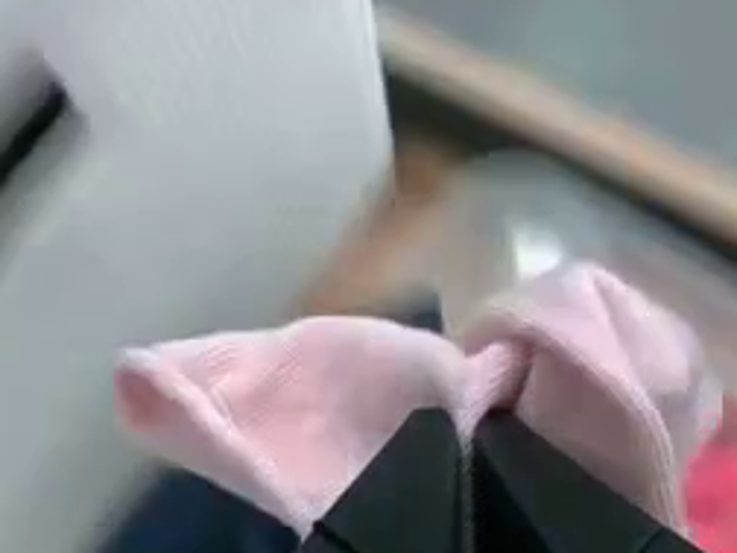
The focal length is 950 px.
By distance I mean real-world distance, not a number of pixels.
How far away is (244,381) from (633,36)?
1.43 meters

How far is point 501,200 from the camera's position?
1.212 feet

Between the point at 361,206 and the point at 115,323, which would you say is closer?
the point at 115,323

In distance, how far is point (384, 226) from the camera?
37.5cm

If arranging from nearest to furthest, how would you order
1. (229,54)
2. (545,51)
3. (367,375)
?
1. (367,375)
2. (229,54)
3. (545,51)

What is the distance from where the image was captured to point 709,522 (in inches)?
11.16

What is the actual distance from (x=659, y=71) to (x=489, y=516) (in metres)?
1.41

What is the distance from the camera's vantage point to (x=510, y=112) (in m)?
0.38

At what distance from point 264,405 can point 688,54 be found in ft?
4.64

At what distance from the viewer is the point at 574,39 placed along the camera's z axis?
145.4 cm

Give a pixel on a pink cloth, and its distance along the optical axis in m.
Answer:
(355, 390), 0.119 m

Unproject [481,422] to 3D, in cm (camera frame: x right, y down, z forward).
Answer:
(1.2, 1.6, 10.1)

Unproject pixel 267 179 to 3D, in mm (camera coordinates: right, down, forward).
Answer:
(-29, -28, 275)

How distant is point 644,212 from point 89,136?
22.3 centimetres

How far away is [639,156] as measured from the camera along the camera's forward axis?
365mm

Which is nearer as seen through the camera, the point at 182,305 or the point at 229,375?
the point at 229,375

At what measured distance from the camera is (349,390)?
0.12 meters

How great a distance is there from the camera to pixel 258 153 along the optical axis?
262 mm
